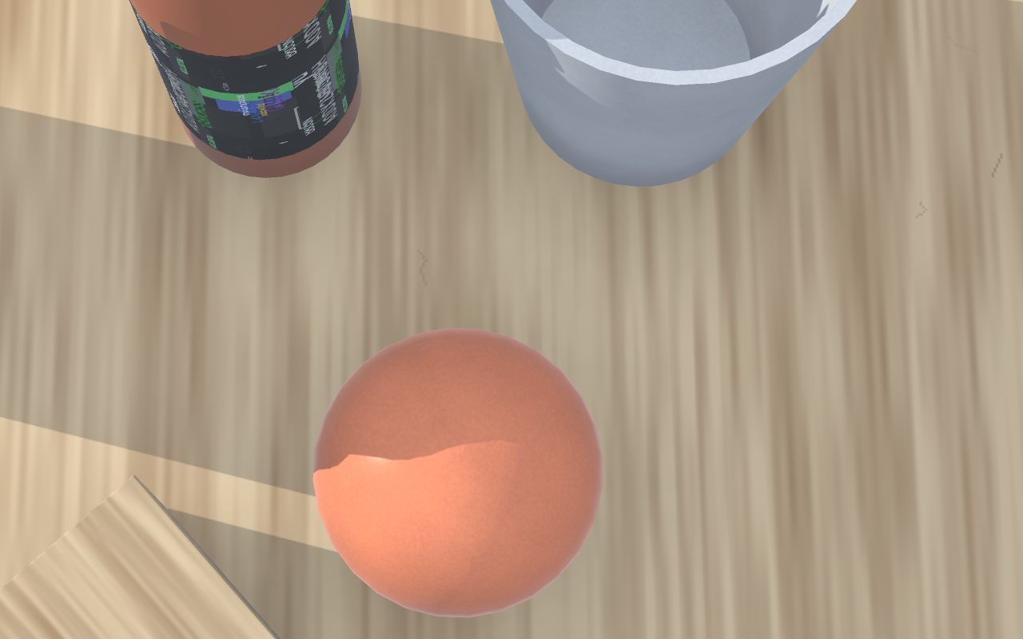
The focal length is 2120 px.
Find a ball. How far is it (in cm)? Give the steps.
Pixel: (458, 472)
Opposite edges: (421, 612), (493, 332)
Apparent span = sqrt((493 - 421)^2 + (612 - 332)^2) = 289 px
True span: about 6.5 cm
Distance = focal length * true span / apparent span = 2120 * 6.5 / 289 = 47.7 cm
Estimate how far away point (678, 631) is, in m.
0.513
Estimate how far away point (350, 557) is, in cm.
47.4
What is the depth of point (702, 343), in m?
0.531
